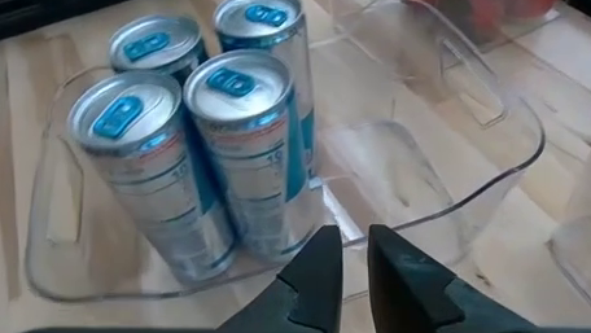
Q1. Range to the point at <486, 58>?
A. 40.9 centimeters B. 119.6 centimeters C. 58.4 centimeters D. 83.6 centimeters
A1. A

Q2. Which is the closer of the two, the point at <581, 38> or the point at <97, 5>?
A. the point at <97, 5> B. the point at <581, 38>
A2. B

Q3. Find the distance between the point at <421, 126> and the camera.
A. 19.7 centimeters B. 36.1 centimeters
A3. B

Q4. which is deeper the point at <583, 114> or the point at <163, 217>
A. the point at <163, 217> B. the point at <583, 114>
A4. B

